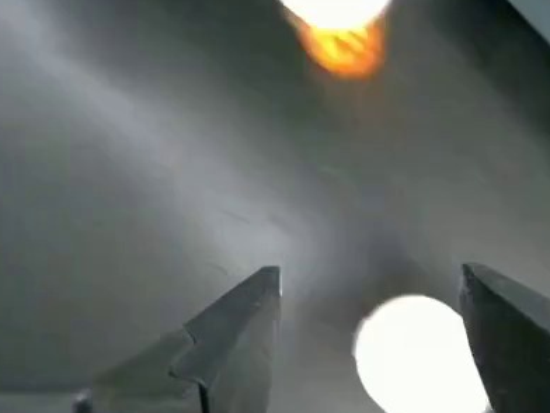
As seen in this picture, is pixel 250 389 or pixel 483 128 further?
pixel 483 128

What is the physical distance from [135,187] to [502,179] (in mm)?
206

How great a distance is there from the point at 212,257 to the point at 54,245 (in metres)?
0.098

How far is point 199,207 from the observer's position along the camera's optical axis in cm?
26.6

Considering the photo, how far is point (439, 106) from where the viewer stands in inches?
9.49

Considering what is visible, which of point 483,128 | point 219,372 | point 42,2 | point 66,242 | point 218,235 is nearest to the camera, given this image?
point 219,372

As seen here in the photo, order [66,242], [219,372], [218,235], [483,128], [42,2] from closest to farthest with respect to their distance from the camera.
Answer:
[219,372] < [483,128] < [218,235] < [66,242] < [42,2]

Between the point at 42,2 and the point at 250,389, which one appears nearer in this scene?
the point at 250,389

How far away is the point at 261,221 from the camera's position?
0.840ft

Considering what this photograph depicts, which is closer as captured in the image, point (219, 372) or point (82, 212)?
point (219, 372)

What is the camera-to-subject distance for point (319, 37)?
222mm

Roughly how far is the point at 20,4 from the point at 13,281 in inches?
7.03

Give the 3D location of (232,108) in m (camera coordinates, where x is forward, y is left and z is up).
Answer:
(0.272, 0.024, 0.056)

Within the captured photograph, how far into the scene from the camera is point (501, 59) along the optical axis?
236mm

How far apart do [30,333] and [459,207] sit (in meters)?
0.251

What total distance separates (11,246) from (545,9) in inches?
12.72

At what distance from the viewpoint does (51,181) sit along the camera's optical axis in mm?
293

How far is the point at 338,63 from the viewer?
247mm

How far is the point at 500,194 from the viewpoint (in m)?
0.225

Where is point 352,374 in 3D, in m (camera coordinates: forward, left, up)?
(0.230, -0.040, -0.086)

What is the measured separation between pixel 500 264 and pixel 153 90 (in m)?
0.221

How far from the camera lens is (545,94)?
22.8 centimetres

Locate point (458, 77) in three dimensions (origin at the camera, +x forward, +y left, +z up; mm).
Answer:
(241, -100, 71)
